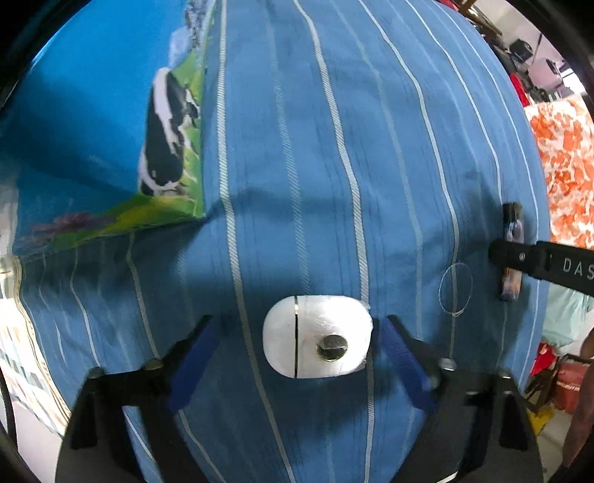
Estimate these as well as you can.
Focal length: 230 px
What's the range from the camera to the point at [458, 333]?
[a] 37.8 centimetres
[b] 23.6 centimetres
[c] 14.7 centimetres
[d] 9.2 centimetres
[c] 14.7 centimetres

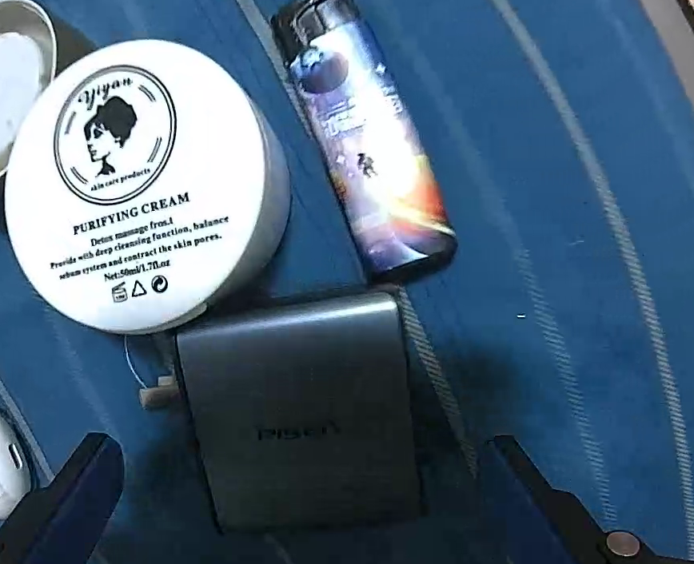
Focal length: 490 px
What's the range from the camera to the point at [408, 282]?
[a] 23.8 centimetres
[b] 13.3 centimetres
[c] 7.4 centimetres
[b] 13.3 centimetres

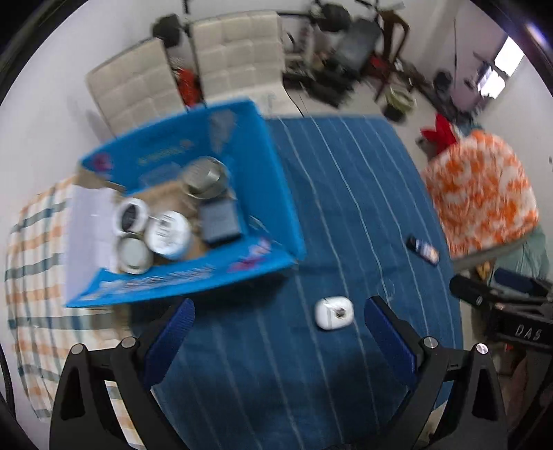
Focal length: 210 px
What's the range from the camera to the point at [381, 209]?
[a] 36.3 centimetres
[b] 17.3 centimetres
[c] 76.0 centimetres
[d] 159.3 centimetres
[a] 36.3 centimetres

